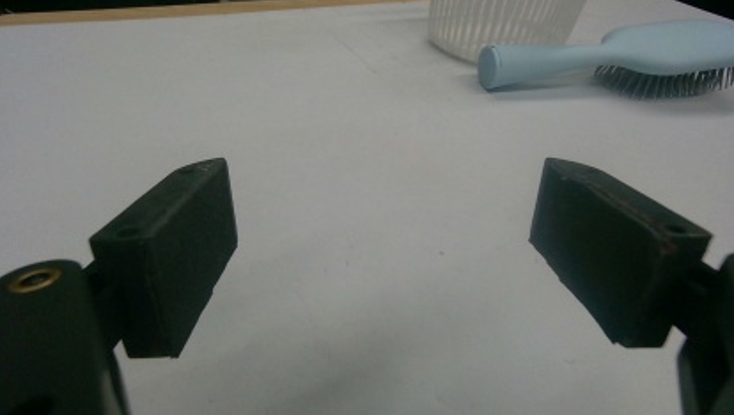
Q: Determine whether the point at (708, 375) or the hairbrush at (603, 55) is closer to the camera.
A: The point at (708, 375)
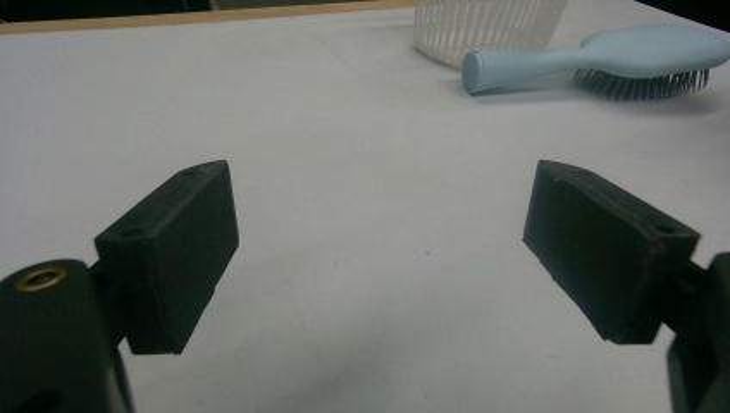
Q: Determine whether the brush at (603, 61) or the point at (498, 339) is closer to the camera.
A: The point at (498, 339)
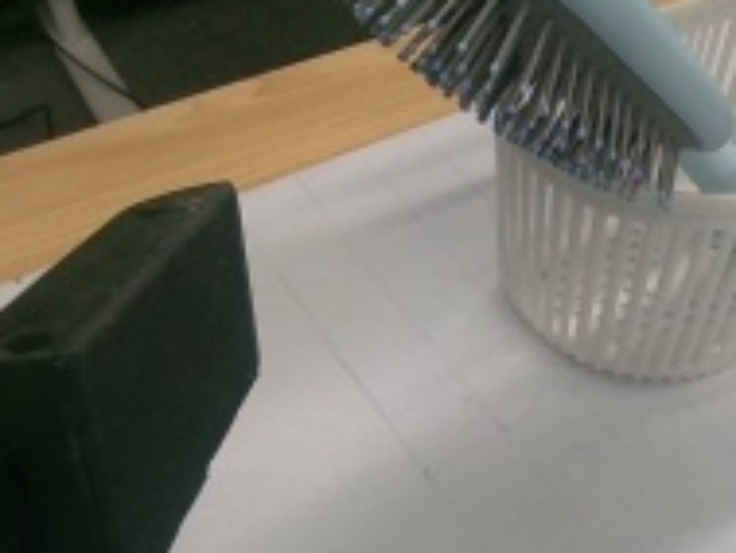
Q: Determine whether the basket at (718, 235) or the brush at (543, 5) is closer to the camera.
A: The brush
